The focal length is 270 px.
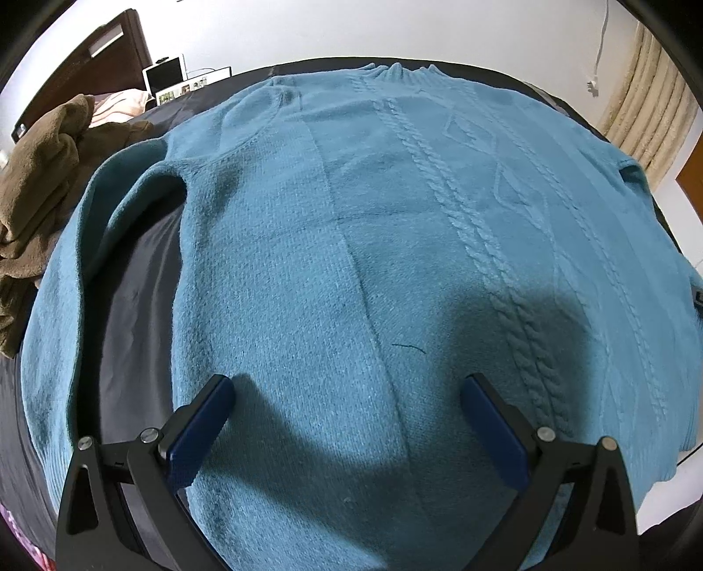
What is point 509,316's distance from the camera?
5.94 inches

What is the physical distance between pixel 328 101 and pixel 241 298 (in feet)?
0.913

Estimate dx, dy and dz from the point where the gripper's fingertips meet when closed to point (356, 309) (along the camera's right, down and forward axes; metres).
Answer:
(0.007, -0.029, 0.026)

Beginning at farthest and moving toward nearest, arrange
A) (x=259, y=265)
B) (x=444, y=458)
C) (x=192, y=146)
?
(x=192, y=146)
(x=259, y=265)
(x=444, y=458)

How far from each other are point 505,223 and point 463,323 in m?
0.100

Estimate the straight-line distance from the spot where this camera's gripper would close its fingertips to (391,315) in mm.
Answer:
45

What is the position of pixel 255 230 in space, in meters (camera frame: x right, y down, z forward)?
(-0.065, -0.050, 0.186)

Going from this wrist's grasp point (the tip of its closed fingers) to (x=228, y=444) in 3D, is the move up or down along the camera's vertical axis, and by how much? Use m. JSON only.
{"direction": "down", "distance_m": 0.044}

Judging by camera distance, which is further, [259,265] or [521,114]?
[521,114]

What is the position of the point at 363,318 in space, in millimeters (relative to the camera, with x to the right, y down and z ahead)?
(10, 11, 155)

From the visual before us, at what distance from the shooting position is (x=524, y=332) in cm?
14.5

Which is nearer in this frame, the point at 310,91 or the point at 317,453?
the point at 317,453

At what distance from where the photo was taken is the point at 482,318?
0.152 metres

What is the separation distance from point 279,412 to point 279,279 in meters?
0.081

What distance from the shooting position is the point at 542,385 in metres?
0.129

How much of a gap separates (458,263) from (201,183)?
0.713 ft

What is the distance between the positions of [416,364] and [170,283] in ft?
0.615

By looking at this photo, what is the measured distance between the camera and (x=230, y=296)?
163 millimetres

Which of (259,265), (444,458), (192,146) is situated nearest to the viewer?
(444,458)

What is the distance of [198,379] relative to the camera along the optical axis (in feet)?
0.449

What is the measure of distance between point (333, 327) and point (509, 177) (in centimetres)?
21.9

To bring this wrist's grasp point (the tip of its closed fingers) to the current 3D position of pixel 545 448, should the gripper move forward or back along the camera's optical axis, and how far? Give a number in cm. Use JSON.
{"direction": "back", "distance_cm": 7.5}

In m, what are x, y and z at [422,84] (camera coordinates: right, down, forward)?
(0.120, -0.332, 0.312)

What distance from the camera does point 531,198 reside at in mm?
198

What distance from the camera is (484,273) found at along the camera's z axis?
16.4 centimetres

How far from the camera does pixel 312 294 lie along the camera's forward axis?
16.3 cm

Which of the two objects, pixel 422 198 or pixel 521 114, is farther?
pixel 521 114
